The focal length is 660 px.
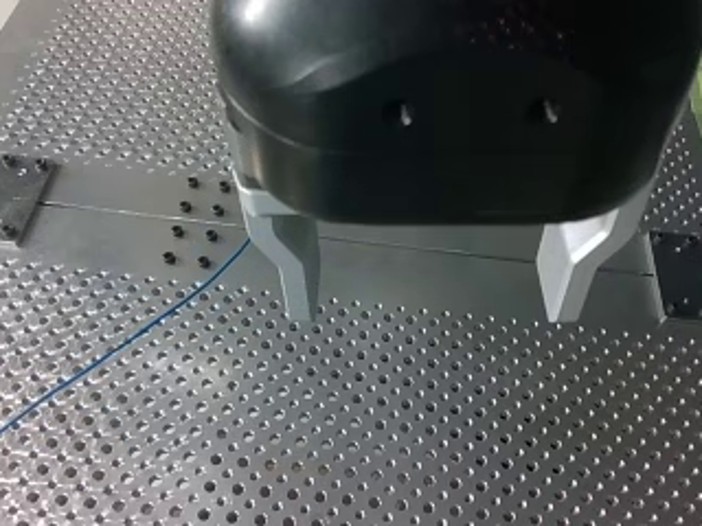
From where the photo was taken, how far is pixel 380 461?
50.2 cm

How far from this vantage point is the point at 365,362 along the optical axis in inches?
21.66

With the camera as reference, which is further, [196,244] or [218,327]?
[196,244]

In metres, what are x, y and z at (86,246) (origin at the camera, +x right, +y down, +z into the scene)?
(-0.233, -0.014, 0.602)

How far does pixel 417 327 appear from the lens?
57.3 cm

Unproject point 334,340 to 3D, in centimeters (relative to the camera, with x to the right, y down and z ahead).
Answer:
(-1.4, 6.6, 56.2)

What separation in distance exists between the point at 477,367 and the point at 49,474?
1.102 feet

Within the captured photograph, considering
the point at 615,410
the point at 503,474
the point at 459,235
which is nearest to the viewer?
the point at 503,474

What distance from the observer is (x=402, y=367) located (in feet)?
1.807

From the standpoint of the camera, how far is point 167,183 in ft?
2.132

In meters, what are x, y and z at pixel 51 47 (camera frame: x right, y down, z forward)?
(-0.325, -0.235, 0.752)

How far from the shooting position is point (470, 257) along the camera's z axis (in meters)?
0.621

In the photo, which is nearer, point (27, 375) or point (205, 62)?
point (27, 375)

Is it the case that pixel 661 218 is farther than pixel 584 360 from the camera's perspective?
Yes

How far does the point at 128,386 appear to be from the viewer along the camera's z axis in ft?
1.728

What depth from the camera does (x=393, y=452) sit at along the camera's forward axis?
50.7cm

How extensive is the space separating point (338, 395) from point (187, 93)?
382 mm

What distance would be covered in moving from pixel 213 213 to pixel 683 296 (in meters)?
0.442

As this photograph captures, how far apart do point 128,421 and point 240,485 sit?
3.92 inches

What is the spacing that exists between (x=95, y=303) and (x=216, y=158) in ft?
0.623

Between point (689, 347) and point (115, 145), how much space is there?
57.2 centimetres

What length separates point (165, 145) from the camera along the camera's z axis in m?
0.678

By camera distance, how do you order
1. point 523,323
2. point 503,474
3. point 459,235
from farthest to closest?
point 459,235 > point 523,323 > point 503,474
